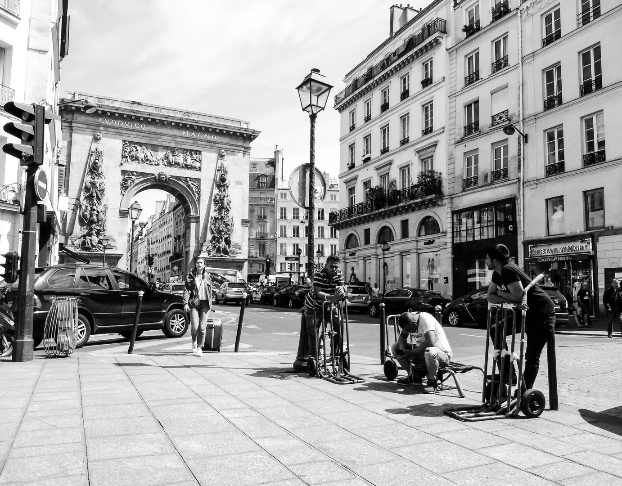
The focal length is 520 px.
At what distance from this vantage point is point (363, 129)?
40062 mm

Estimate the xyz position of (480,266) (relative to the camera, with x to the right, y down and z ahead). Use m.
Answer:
(9.04, 1.26, 28.00)

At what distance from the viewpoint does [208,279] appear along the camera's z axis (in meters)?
10.3

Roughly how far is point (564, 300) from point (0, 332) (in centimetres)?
1498

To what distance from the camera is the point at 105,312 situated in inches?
454

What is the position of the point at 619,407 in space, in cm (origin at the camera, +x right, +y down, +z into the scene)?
(327, 175, 555)

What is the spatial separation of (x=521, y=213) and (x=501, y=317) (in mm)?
21265

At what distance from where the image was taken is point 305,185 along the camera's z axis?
7.86 meters

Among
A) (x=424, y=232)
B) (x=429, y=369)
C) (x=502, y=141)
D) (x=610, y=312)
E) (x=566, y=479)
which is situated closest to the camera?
(x=566, y=479)

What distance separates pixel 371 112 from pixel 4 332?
3399 cm

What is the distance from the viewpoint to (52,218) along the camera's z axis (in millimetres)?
23797

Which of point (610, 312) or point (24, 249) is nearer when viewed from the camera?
point (24, 249)

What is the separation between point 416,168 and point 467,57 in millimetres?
7142

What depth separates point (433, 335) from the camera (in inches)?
253

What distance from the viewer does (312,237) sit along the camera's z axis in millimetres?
8227

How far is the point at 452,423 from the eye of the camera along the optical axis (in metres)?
4.86

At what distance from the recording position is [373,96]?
39031 millimetres

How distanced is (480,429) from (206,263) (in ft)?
147

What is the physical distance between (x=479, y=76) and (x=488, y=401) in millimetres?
27098

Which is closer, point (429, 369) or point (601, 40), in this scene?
point (429, 369)

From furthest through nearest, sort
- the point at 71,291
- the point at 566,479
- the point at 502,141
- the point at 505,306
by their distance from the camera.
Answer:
the point at 502,141 > the point at 71,291 > the point at 505,306 > the point at 566,479

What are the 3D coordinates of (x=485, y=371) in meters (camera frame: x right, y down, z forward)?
(1.87, 1.38, 5.62)

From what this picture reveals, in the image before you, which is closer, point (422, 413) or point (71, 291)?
point (422, 413)
